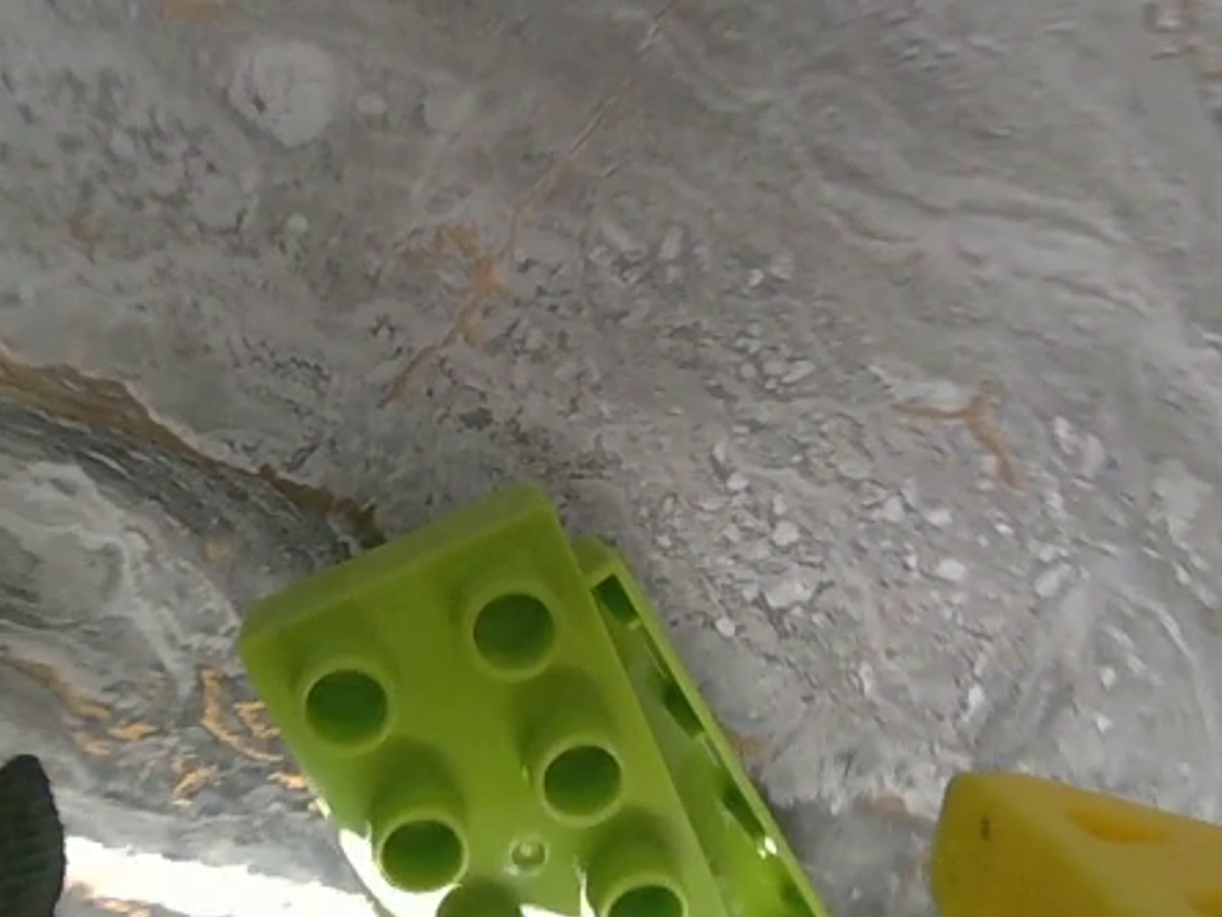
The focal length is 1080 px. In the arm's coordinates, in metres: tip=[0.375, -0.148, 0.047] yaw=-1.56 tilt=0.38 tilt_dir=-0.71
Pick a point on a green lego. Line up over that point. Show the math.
Green lego: at (601, 912)
Going straight down, the gripper lands at: (463, 786)
Gap right in the picture ≈ 0.012 m
Gap up in the picture ≈ -0.012 m
Picture right, in the arm's axes = (cos(yaw), sin(yaw)) = (cos(-1.56), sin(-1.56)) = (0.011, -1.000)
Picture up, in the arm's axes = (-sin(yaw), cos(yaw)) = (1.000, 0.011)
Move = gap right × picture right + gap up × picture up = 0.012 × (0.011, -1.000) + (-0.012) × (1.000, 0.011) = (-0.012, -0.012) m
New position = tip + move = (0.375, -0.148) + (-0.012, -0.012) = (0.363, -0.160) m
Length of the move = √((-0.012)² + (-0.012)²) = 0.017 m
Lined up already (within 0.02 m)? 0.017 < 0.02, so yes
